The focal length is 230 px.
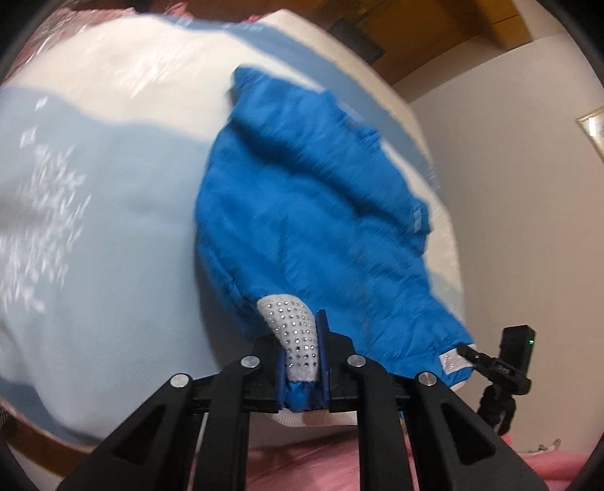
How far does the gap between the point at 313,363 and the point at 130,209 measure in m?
0.209

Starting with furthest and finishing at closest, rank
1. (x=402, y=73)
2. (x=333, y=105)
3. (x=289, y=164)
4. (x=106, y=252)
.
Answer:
1. (x=402, y=73)
2. (x=333, y=105)
3. (x=289, y=164)
4. (x=106, y=252)

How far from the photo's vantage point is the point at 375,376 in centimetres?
6.7

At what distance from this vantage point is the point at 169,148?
0.690 ft

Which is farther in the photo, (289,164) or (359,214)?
(359,214)

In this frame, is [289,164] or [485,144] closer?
[289,164]

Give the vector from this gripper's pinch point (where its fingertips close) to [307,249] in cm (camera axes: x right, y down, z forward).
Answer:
(0.4, -4.1, 13.4)

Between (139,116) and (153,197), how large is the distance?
0.405 feet

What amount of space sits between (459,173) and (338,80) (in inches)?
46.85

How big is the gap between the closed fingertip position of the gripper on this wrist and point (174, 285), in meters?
0.127

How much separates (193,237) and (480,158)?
1714 millimetres

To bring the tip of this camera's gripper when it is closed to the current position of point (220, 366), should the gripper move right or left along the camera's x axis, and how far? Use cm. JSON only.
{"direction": "left", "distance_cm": 7.6}

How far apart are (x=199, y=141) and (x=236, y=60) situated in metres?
0.252

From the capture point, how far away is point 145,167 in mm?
190

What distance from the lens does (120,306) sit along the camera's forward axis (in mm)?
148

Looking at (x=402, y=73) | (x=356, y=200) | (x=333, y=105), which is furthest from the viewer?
(x=402, y=73)

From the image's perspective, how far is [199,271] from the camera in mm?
202

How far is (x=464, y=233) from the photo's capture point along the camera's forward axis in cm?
114.5

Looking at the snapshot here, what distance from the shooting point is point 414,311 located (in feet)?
1.140

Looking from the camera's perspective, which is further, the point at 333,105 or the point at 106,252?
the point at 333,105

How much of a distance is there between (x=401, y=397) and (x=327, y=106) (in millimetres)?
479

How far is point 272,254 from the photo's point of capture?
23.2 centimetres

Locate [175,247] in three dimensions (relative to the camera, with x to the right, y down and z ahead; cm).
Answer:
(-12.0, -0.6, 19.3)

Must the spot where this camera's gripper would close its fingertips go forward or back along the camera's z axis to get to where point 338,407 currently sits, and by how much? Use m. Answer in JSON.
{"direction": "back", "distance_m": 0.067}

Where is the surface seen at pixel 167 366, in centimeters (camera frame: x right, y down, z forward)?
(-11.7, 9.6, 15.8)

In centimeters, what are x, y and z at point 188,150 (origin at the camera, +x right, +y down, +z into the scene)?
(-13.2, -12.0, 22.4)

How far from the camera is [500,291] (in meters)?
0.866
